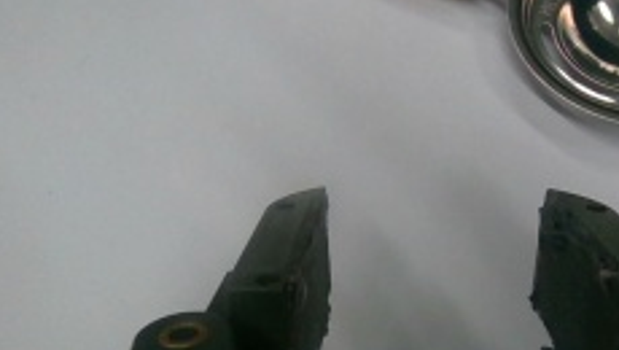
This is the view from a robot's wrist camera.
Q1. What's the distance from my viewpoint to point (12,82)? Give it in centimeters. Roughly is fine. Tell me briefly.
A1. Point (12,82) appears at a camera distance of 18cm.

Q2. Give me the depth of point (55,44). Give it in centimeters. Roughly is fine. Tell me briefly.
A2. Point (55,44) is at a depth of 19cm.

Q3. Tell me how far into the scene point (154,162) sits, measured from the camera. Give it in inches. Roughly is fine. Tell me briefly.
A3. The camera sees point (154,162) at a depth of 7in.

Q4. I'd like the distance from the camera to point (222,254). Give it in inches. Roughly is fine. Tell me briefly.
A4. From where the picture was taken, point (222,254) is about 6in away.

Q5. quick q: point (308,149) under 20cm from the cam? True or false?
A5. true

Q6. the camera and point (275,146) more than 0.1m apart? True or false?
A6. true

